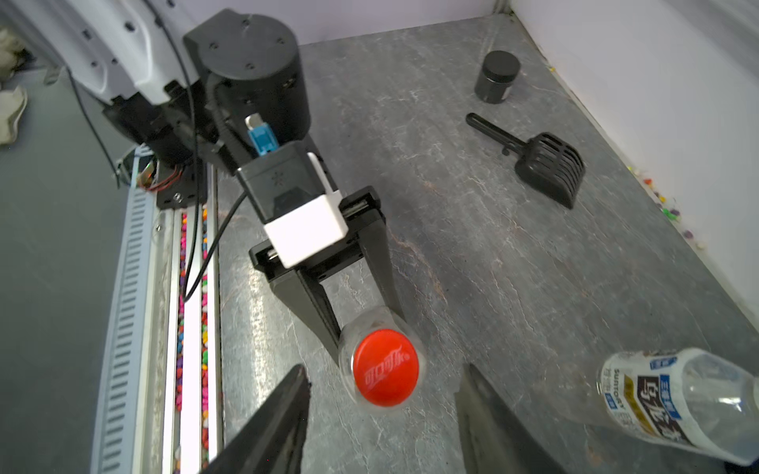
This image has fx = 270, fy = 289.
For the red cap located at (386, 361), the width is 30 mm.
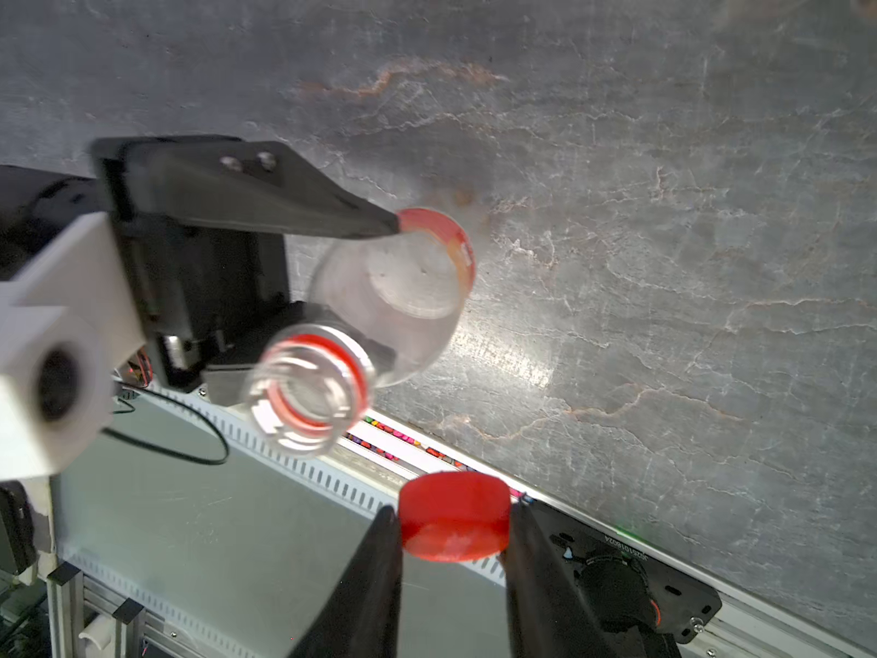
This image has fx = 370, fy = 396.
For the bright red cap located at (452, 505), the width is 27 mm.
